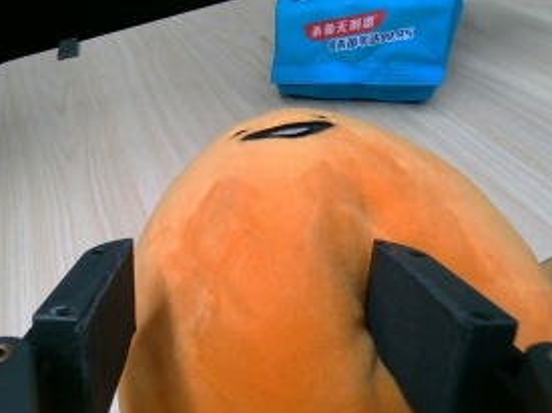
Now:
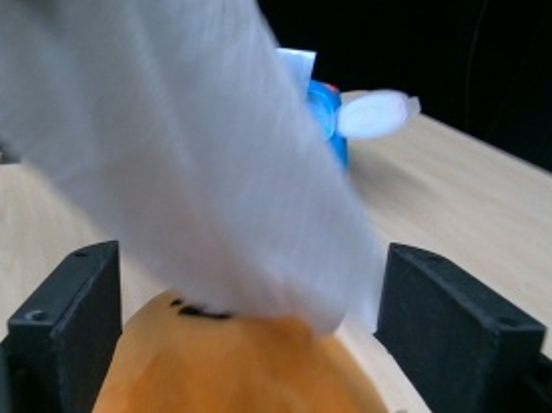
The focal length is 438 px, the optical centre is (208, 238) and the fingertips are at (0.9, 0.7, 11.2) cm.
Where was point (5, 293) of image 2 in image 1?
[68, 180]
